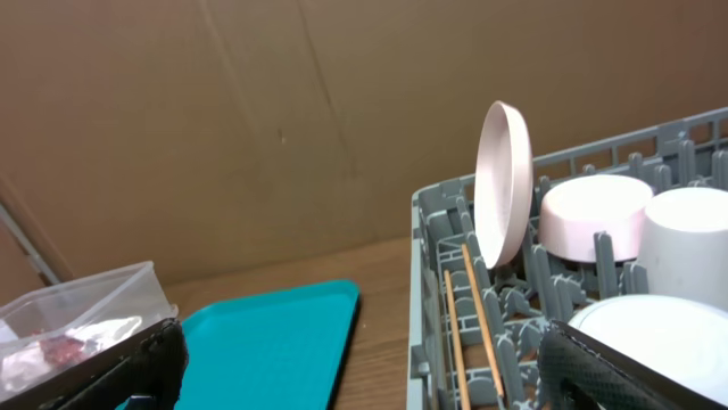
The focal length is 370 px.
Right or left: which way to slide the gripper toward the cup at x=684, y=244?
Right.
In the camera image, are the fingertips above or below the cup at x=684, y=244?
Below.
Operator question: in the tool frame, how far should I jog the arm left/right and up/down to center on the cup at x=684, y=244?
Right: 22.4 centimeters and down: 6.0 centimeters.
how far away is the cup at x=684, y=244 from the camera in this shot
25.4 centimeters.
